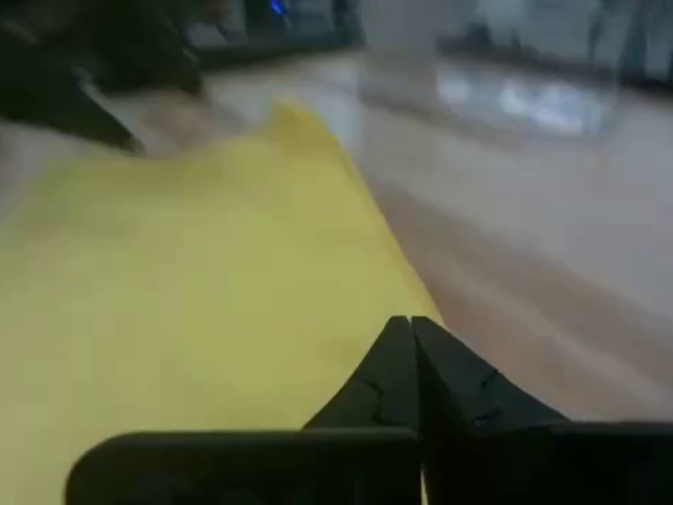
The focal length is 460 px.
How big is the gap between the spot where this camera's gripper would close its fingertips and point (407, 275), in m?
0.101

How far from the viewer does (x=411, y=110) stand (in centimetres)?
40.5

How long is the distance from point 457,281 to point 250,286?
0.308 ft

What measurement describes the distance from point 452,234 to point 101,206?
20.5 cm

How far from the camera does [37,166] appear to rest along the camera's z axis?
1.094 ft

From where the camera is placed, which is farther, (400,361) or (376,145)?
(376,145)

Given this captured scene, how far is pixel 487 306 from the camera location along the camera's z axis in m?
0.190

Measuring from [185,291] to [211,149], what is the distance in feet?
0.537

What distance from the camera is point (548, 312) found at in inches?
7.25

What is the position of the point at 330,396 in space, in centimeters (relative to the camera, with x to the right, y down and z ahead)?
(-0.2, 4.9, 15.5)

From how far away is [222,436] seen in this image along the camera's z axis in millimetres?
36

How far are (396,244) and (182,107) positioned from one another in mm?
303

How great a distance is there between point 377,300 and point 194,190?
0.504 ft

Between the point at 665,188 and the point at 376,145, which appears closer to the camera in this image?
the point at 665,188

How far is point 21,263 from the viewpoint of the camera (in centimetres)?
23.3

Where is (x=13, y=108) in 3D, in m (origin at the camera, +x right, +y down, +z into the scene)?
(-0.157, -0.070, 0.231)

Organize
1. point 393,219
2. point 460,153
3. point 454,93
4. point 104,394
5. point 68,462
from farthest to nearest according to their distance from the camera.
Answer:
point 454,93
point 460,153
point 393,219
point 104,394
point 68,462

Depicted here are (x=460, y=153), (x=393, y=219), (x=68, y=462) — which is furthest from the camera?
(x=460, y=153)

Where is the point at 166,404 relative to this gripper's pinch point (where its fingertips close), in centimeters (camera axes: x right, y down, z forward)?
(-7.5, 3.3, 4.9)

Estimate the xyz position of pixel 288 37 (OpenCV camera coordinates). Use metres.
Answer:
(-0.063, -0.284, 0.604)

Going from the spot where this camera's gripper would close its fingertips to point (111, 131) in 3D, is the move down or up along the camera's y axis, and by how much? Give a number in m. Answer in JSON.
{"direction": "up", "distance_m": 0.079}

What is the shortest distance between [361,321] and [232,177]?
6.24 inches

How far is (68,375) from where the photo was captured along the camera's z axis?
17.1 centimetres

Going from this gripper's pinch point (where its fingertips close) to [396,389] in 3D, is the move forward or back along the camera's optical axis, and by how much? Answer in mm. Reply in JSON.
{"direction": "back", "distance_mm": 40}

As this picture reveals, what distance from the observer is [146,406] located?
157mm

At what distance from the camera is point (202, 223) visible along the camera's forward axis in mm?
256

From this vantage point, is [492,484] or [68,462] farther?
[68,462]
